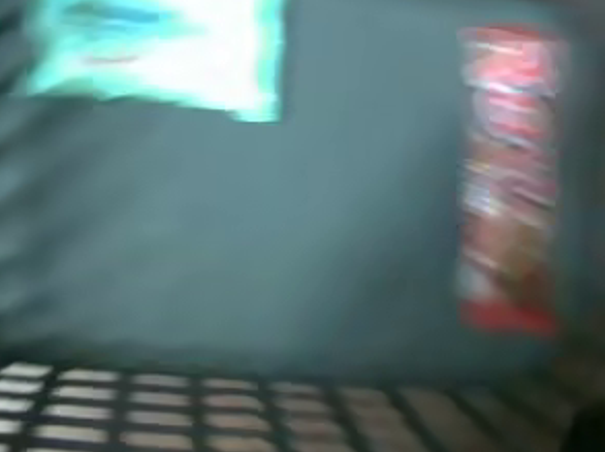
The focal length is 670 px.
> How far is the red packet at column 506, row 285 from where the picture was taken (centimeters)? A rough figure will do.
39 centimeters
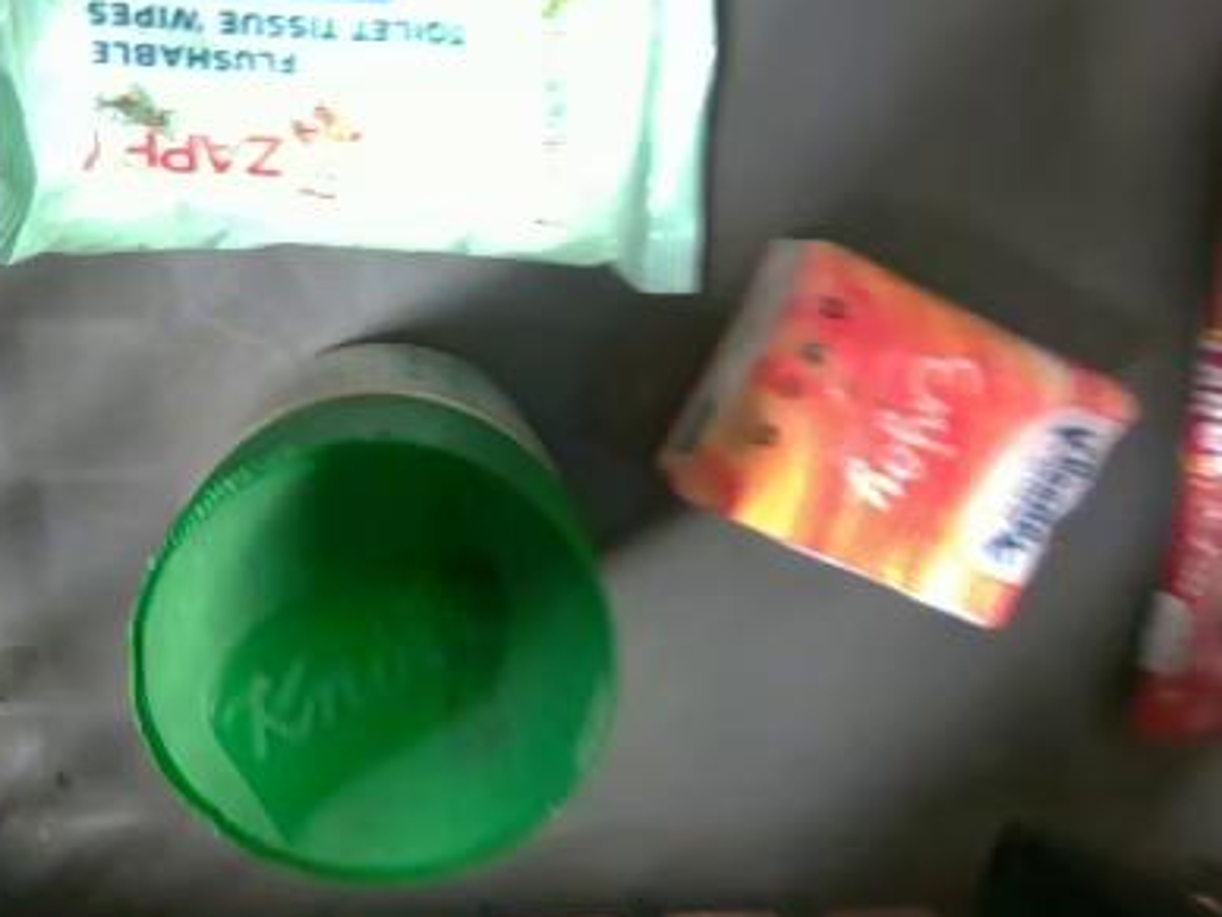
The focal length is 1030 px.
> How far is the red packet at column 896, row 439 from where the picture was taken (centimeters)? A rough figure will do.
19 centimeters
